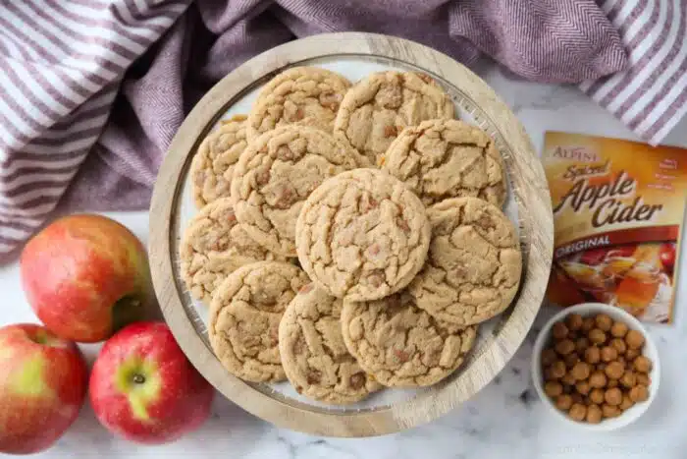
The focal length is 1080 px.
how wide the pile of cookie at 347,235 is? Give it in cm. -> 21.0 cm
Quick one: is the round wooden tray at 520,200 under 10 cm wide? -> no
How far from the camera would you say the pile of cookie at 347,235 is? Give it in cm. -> 63.8 cm
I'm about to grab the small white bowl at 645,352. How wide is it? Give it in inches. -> 3.4 in
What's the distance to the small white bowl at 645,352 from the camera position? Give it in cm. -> 74.9 cm
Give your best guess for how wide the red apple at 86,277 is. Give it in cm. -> 8.7 cm
